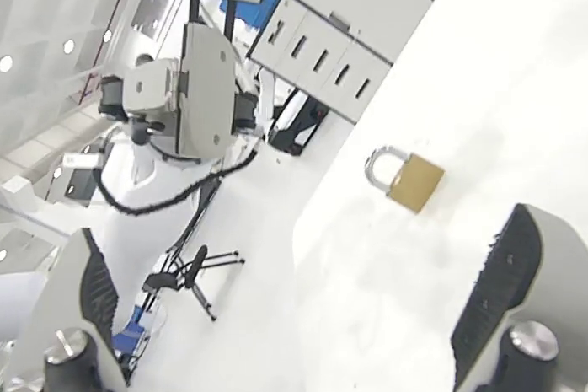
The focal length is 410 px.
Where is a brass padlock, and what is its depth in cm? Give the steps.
Location: (418, 178)
Endpoints: (388, 197), (413, 154)
Span in the image = √((413 - 388)² + (197 - 154)²) = 50 px
Actual span ≈ 4.1 cm
Depth = focal length · actual span / span in the image = 410 · 4.1 / 50 = 33.6 cm
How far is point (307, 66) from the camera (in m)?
1.892
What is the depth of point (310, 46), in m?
1.858
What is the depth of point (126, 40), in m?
5.589
